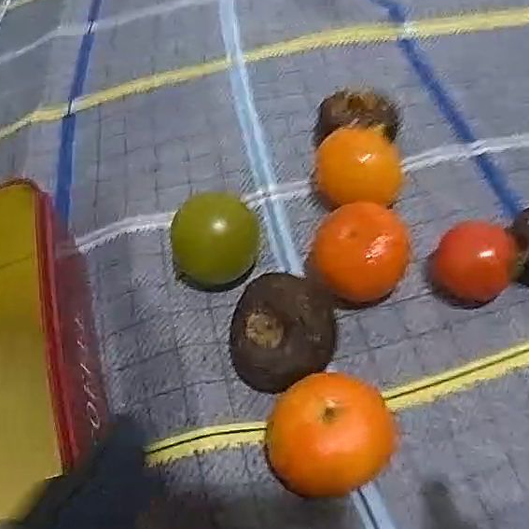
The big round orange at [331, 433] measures 40 mm across.
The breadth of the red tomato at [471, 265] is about 31 mm.
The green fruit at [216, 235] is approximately 35 mm in width.
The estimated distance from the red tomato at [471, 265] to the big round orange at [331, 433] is 83 mm.
